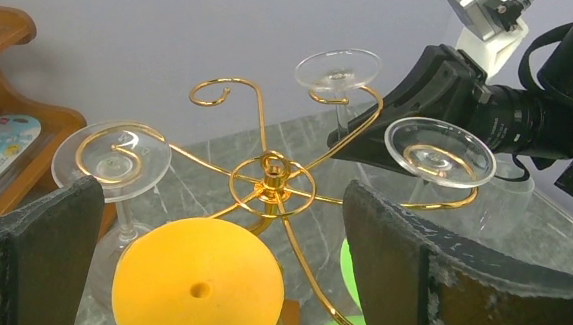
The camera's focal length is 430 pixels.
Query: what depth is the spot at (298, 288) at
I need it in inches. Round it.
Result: Approximately 23 in.
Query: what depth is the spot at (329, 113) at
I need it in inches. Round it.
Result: Approximately 36 in.
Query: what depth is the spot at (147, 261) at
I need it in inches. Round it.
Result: Approximately 8 in.
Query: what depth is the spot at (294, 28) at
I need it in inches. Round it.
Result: Approximately 29 in.
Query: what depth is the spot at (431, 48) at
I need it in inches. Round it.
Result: Approximately 14 in.
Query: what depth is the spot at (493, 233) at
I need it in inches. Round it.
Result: Approximately 28 in.
